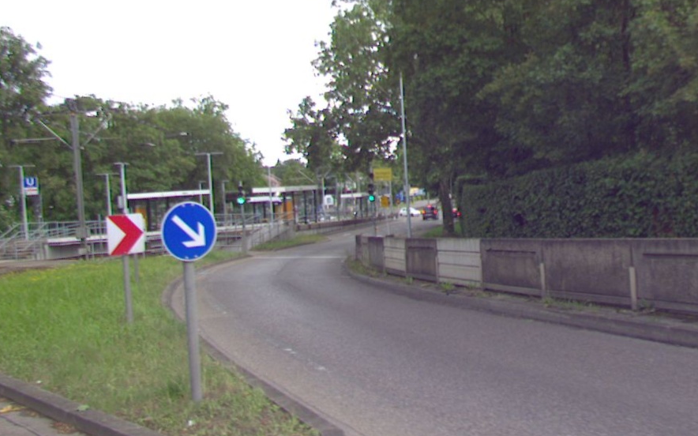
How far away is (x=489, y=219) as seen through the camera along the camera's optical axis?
742 inches

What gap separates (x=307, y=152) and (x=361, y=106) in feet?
20.5

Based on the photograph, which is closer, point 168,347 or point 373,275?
point 168,347

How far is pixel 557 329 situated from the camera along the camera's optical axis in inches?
411

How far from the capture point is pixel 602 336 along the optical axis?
377 inches

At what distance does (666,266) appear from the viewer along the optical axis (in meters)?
9.07

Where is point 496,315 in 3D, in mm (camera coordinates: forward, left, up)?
(12183, -2327, -1496)

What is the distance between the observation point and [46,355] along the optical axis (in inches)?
374

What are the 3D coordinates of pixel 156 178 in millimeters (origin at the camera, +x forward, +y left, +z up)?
(84120, 18912, 3899)

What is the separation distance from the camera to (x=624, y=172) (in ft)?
39.3

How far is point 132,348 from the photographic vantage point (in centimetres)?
997

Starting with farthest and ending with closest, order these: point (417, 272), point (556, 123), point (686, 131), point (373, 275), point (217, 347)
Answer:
point (373, 275) → point (417, 272) → point (556, 123) → point (686, 131) → point (217, 347)

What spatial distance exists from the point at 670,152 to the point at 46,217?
70829mm

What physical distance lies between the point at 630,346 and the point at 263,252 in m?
32.8

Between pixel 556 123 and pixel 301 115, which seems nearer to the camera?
pixel 556 123

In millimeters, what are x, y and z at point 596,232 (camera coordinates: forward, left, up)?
(12853, -4192, -249)

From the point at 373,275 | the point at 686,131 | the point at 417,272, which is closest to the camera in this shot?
the point at 686,131

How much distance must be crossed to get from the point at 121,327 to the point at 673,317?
714cm

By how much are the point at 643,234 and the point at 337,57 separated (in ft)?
91.2

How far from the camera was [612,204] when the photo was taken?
40.5 feet

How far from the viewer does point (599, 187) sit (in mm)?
12570

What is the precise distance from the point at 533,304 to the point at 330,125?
96.8 feet
